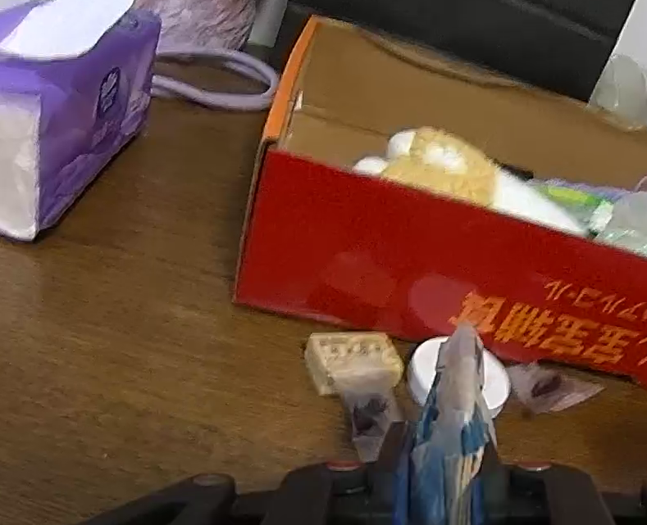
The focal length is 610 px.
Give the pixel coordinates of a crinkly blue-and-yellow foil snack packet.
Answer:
(451, 460)

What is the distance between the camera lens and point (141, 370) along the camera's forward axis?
0.212 meters

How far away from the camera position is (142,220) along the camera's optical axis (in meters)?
0.286

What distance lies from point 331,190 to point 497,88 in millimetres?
258

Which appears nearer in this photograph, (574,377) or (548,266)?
(548,266)

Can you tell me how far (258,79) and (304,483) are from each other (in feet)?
1.387

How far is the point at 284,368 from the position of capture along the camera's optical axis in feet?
0.755

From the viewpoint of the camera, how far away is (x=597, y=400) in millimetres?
253

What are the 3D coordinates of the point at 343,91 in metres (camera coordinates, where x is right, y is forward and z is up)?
(0.011, 0.426, 0.122)

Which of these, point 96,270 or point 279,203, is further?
point 96,270

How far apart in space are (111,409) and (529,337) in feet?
0.560

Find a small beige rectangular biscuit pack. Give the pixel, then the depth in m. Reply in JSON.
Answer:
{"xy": [355, 360], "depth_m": 0.226}

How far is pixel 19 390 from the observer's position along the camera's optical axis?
18.9cm

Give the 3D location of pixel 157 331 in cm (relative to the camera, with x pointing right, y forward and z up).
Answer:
(-6.5, 23.0, -2.6)

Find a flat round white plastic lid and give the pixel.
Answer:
(494, 386)

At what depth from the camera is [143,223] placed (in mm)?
284

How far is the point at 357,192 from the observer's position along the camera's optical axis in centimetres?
21.4

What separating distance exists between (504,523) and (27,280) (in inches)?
8.31

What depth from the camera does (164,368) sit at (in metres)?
0.215

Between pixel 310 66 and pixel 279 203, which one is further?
pixel 310 66
